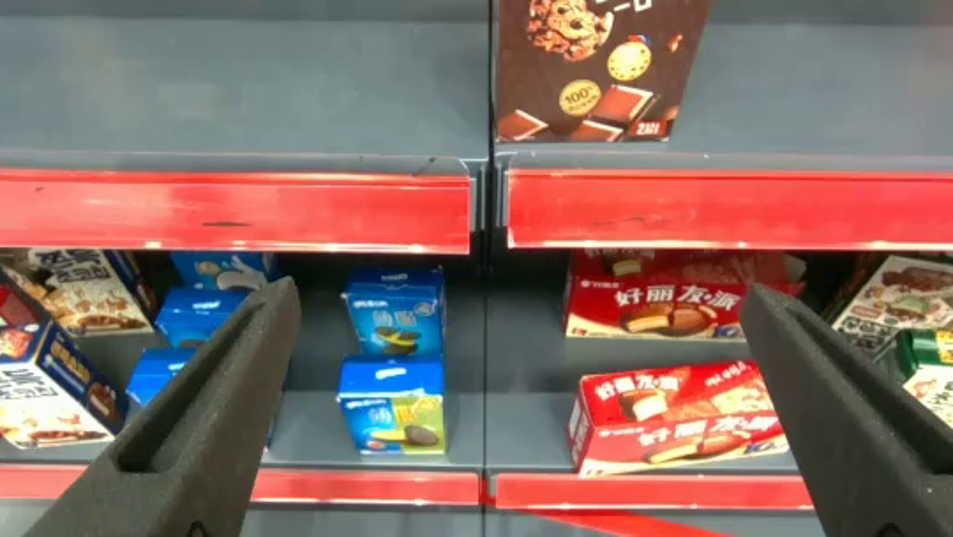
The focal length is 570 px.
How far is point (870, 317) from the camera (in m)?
0.609
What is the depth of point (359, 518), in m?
0.859
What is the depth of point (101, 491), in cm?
7.2
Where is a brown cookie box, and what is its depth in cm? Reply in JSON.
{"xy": [600, 66], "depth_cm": 26.3}
